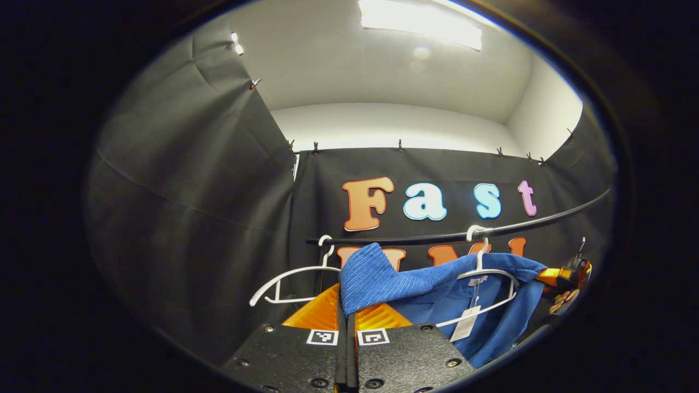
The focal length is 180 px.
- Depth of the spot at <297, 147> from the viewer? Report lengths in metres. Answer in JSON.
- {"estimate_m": 1.159}
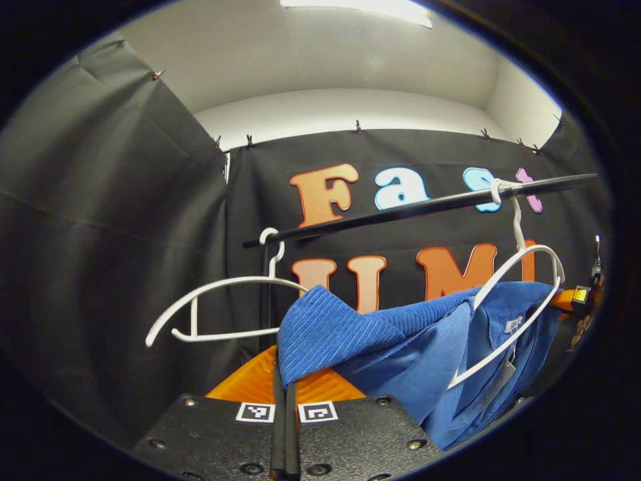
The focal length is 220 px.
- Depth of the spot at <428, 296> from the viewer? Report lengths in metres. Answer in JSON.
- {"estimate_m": 0.630}
